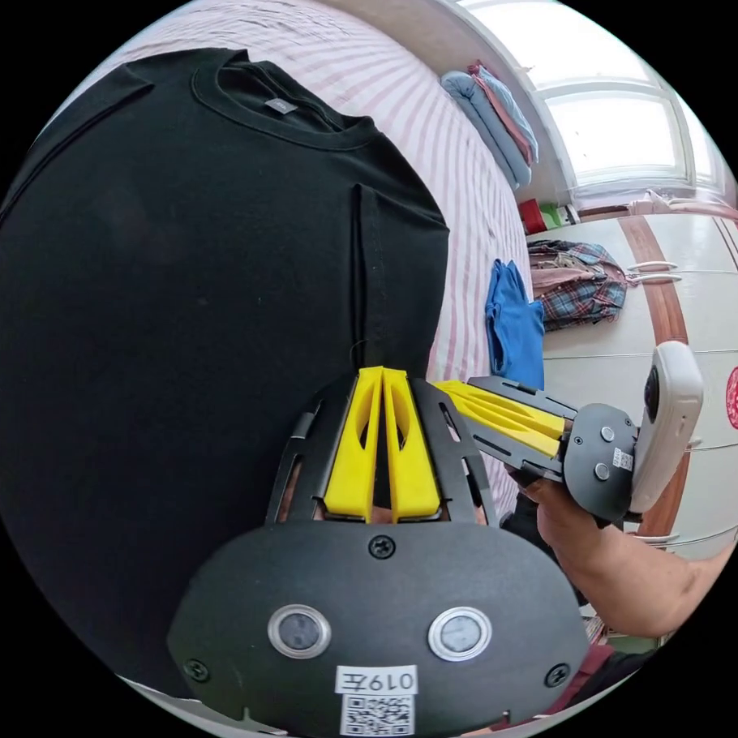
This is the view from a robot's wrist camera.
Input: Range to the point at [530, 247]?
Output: 1089 mm
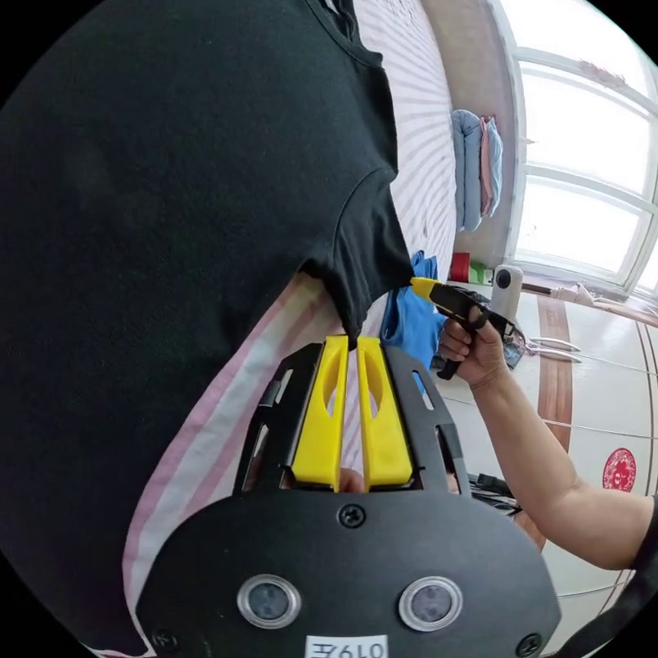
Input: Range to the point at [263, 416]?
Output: 78 mm
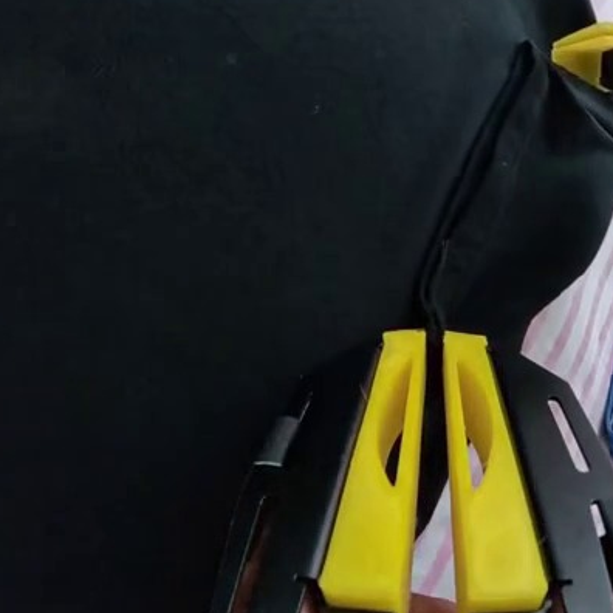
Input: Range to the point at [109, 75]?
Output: 110 mm
